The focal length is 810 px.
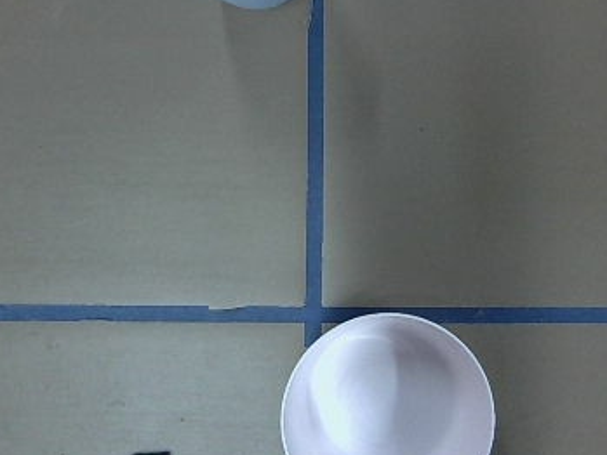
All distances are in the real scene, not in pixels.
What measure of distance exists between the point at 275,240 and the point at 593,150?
20.4cm

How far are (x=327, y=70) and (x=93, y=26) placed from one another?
5.76 inches

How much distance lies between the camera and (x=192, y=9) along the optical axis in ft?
1.619

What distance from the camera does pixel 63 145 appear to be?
1.647ft

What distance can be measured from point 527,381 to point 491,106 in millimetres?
170

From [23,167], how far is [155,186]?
8.2 cm

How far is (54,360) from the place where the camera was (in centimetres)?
51.0

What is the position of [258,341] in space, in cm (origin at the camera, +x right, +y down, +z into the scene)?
(-2.7, 7.0, 50.3)

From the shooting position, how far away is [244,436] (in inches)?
19.94

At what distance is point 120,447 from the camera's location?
1.676 feet

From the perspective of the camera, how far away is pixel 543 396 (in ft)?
1.624

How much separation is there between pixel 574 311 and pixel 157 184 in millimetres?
268

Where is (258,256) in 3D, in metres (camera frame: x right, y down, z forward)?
(-0.028, 0.017, 0.500)

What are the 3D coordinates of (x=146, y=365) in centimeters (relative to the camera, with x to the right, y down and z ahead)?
(-9.5, 8.4, 50.7)

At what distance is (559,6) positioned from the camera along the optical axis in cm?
48.1

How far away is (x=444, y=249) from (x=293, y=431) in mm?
140

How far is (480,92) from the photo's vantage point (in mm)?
487

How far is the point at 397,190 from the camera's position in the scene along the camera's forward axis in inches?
19.41
